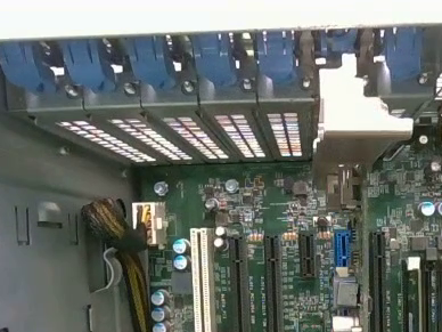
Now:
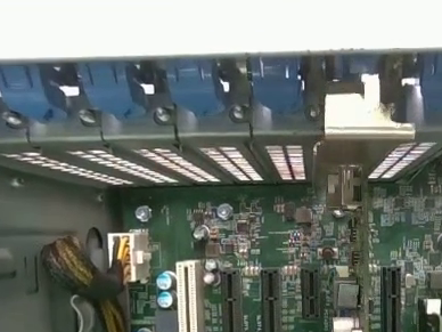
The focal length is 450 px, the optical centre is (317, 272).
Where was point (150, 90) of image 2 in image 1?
[179, 68]
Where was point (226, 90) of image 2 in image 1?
[237, 67]
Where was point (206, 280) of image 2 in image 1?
[216, 244]
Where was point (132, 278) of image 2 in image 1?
[153, 241]
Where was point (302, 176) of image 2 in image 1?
[298, 151]
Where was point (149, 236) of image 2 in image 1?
[166, 209]
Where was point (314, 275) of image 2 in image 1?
[310, 239]
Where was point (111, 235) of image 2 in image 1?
[135, 204]
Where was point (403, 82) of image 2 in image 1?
[375, 60]
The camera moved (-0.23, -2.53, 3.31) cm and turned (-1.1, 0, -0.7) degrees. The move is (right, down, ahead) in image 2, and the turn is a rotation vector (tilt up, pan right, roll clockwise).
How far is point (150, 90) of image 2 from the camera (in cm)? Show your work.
In image 1: (179, 68)
Lens distortion: small
Without the rotation = (179, 68) rotated by (1.1, 0, 0.7) degrees = (180, 56)
Disparity in y = 56 - 90 = -34 px
Pixels from centre = 56 - 272 = -216 px
Depth = (focal length * move down - pixels from centre * move ahead) / disparity = (450 * (-2.53) - (-216) * 3.31) / (-34) = (-1138.5 - (-714.96)) / (-34) = -423.54 / (-34) = 12.5 cm
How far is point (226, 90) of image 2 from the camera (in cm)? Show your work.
In image 1: (237, 67)
Lens distortion: small
Without the rotation = (237, 67) rotated by (1.1, 0, 0.7) degrees = (239, 55)
Disparity in y = 55 - 90 = -35 px
Pixels from centre = 55 - 272 = -217 px
Depth = (focal length * move down - pixels from centre * move ahead) / disparity = (450 * (-2.53) - (-217) * 3.31) / (-35) = (-1138.5 - (-718.27)) / (-35) = -420.23 / (-35) = 12.0 cm
